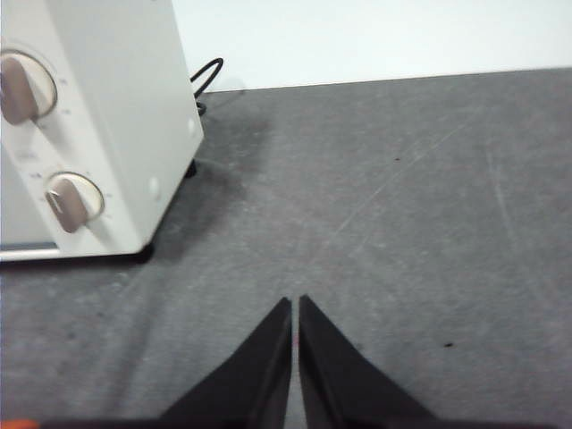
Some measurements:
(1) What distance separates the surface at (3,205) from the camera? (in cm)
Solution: 28.1 centimetres
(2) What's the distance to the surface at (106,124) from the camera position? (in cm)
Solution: 25.6 centimetres
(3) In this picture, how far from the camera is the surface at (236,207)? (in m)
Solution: 0.390 metres
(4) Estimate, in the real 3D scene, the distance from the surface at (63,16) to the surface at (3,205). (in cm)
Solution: 14.3 centimetres
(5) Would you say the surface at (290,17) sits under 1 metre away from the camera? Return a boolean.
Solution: True
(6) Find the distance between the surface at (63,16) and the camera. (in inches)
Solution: 8.5 inches
